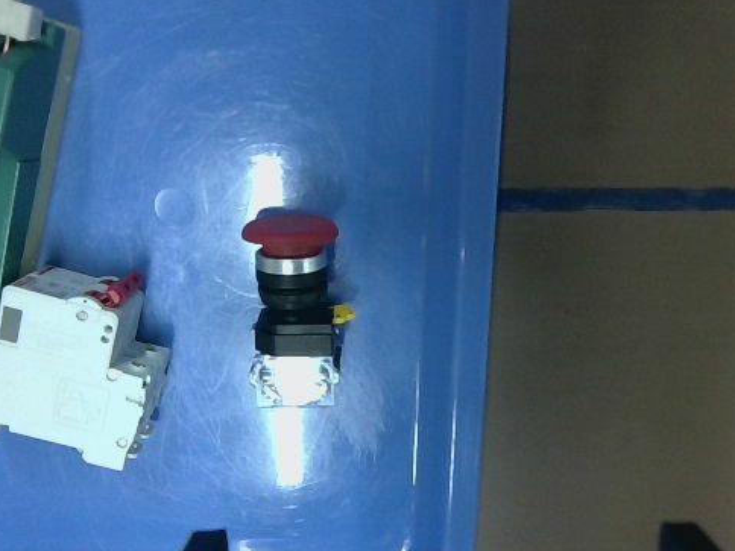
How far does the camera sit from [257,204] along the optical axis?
0.300 meters

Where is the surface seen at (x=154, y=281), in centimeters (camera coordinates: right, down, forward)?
(-9.2, 0.3, 30.7)

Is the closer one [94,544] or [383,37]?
[383,37]

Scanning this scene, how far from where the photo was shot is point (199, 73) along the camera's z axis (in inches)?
11.30

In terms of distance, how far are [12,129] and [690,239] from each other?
276mm

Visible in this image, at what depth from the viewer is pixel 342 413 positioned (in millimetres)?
322

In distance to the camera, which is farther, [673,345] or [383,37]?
[673,345]

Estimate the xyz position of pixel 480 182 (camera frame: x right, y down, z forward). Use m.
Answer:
(0.044, -0.036, 0.272)

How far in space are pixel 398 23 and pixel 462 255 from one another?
0.315ft

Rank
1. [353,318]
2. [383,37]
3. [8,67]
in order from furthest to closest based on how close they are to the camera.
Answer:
1. [353,318]
2. [383,37]
3. [8,67]

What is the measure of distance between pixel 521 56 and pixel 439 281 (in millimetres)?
98

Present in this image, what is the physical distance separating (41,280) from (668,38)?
273mm

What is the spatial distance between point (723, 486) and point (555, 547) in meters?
0.087

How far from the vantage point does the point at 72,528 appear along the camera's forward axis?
333mm

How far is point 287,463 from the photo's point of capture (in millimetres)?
328

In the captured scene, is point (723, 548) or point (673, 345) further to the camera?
point (723, 548)

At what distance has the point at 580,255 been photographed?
1.014ft

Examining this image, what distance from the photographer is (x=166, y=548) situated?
0.337m

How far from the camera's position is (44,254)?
30.3 cm

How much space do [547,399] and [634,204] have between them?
9.7 centimetres

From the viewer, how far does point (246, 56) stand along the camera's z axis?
28.6 cm

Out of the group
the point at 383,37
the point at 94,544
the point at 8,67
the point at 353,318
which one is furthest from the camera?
the point at 94,544

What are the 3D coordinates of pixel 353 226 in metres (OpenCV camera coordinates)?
(-0.006, -0.021, 0.302)
